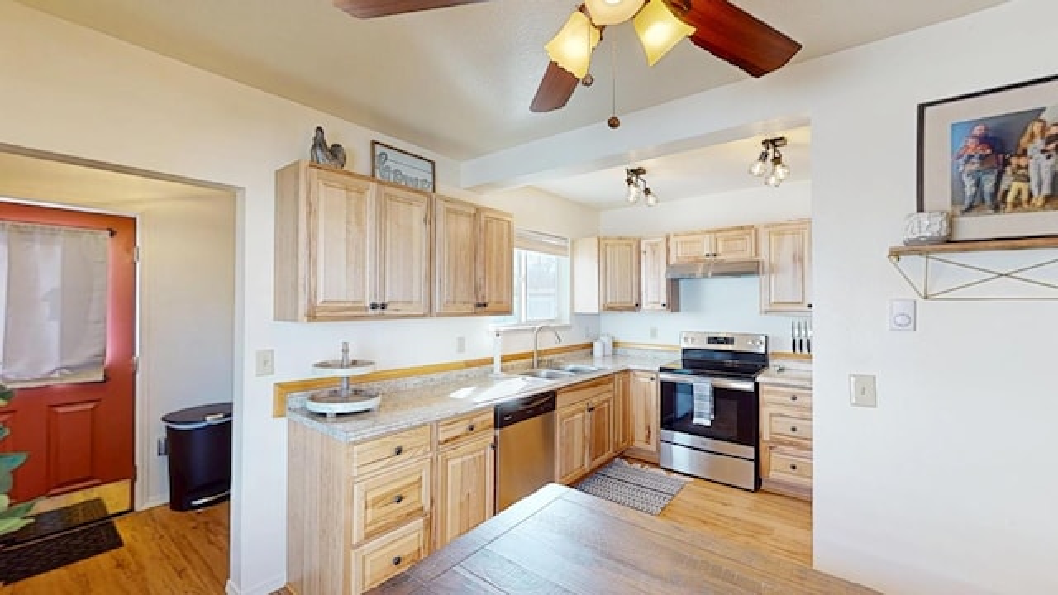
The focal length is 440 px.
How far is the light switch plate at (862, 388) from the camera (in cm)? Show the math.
Opposite edges: (863, 373), (863, 407)
True span ~ 13.1 cm
Apparent span = 407 - 373 = 34 px
Depth = focal length * true span / apparent span = 440 * 13.1 / 34 = 169.5 cm
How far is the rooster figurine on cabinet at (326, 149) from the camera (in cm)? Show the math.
Opposite edges: (320, 125), (320, 164)
True span ~ 19.5 cm
Apparent span = 164 - 125 = 39 px
Depth = focal length * true span / apparent span = 440 * 19.5 / 39 = 220.0 cm
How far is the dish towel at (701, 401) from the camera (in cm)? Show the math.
Opposite edges: (703, 381), (702, 426)
True span ~ 36.2 cm
Apparent span = sqrt((703 - 702)**2 + (426 - 381)**2) = 45 px
Depth = focal length * true span / apparent span = 440 * 36.2 / 45 = 354.0 cm
